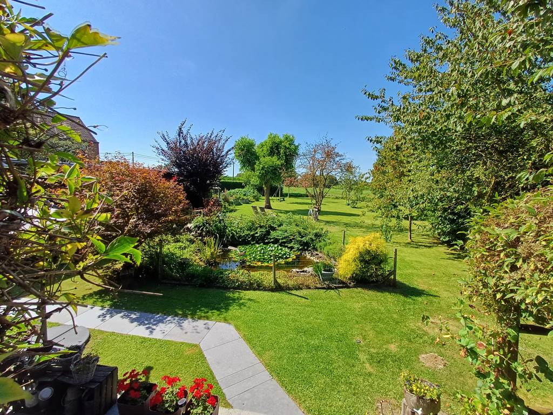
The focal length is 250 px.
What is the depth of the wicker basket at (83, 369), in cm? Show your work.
Opposite edges: (87, 354), (87, 383)
Real size ≈ 29.7 cm
Apparent size = 383 - 354 = 29 px
Depth = focal length × real size / apparent size = 250 × 29.7 / 29 = 256.0 cm
